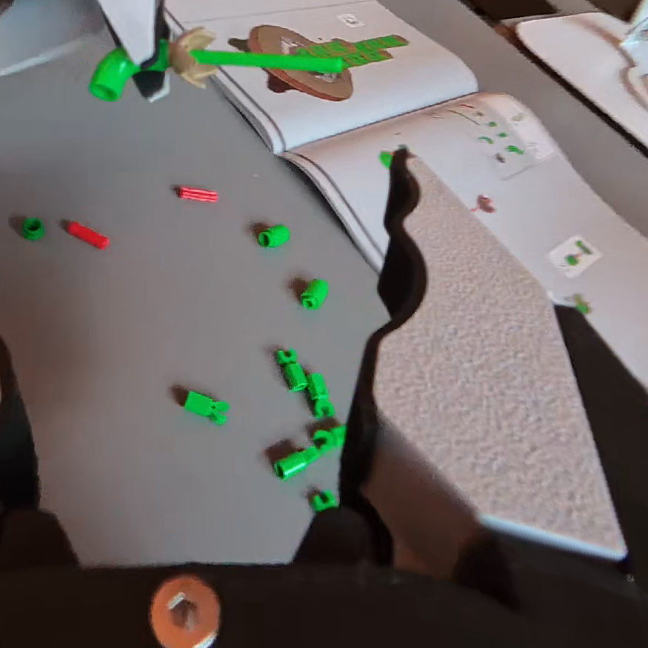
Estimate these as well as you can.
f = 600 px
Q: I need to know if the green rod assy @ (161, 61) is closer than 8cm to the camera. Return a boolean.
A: false
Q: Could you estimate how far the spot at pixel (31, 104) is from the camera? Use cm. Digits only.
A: 22.1
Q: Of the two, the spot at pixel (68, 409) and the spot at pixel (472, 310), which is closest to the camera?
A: spot at pixel (472, 310)
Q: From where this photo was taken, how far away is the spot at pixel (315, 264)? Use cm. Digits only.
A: 24.9
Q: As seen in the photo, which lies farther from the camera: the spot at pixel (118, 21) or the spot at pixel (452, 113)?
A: spot at pixel (452, 113)
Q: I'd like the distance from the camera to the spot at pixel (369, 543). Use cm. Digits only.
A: 6.6
